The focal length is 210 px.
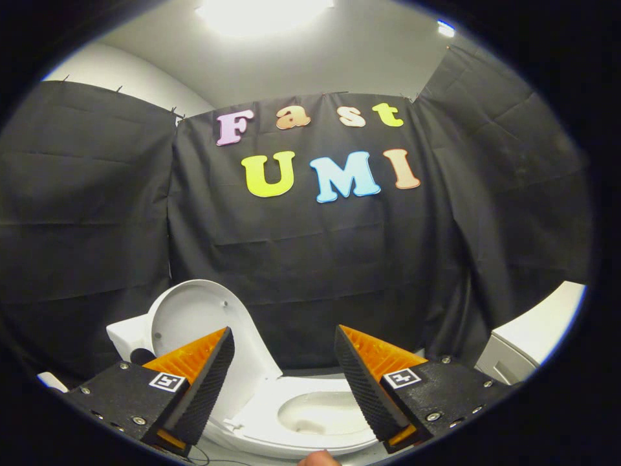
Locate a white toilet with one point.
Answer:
(313, 415)

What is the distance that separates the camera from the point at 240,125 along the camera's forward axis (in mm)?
1334

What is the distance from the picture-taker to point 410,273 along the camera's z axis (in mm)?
1109

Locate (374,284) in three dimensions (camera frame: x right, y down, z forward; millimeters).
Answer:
(359, 317, 1097)

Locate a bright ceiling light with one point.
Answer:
(261,10)

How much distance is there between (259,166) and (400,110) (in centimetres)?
126.4

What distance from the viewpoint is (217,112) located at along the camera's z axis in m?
1.37

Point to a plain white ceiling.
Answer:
[332,58]

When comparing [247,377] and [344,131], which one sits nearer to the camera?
[247,377]

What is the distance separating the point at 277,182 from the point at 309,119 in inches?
25.79

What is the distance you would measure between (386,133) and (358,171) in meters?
0.47

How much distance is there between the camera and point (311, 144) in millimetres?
1294

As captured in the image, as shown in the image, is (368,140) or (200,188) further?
(368,140)

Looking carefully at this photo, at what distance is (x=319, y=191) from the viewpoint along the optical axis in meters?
1.21

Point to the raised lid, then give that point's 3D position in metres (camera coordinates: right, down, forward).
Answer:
(203, 316), at (-0.229, 0.209, 0.385)

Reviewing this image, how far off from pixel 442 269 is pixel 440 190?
1.804 feet

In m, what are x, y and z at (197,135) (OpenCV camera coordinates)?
(-0.800, -0.840, 1.244)

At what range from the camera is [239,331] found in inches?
18.81

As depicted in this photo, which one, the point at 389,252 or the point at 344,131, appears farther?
the point at 344,131

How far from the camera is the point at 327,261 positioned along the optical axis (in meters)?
1.12

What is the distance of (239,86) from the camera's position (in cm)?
220.2
